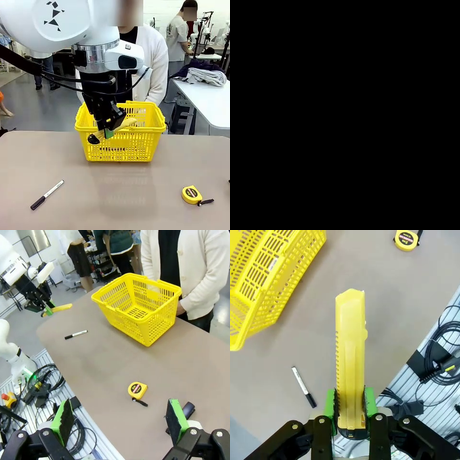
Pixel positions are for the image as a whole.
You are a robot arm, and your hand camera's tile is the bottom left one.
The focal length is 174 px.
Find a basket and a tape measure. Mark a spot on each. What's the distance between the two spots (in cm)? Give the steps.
Basket: pixel (141, 306), depth ~ 91.4 cm
Tape measure: pixel (137, 389), depth ~ 60.5 cm
Difference across the image ~ 37.9 cm
Depth difference = 91.4 - 60.5 = 30.9 cm
Distance = sqrt(difference across the image**2 + depth difference**2) = sqrt(37.9**2 + 30.9**2) = 48.9 cm
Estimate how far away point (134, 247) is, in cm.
229.2
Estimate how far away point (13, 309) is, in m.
3.822
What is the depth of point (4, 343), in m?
0.808
